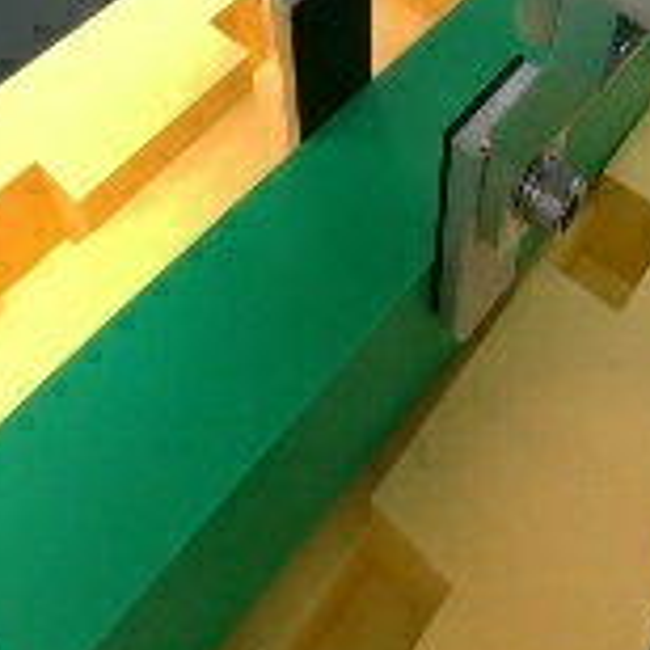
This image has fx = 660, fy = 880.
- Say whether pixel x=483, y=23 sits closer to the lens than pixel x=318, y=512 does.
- no
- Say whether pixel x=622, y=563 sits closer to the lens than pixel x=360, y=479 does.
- yes
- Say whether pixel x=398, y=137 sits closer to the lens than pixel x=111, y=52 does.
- yes
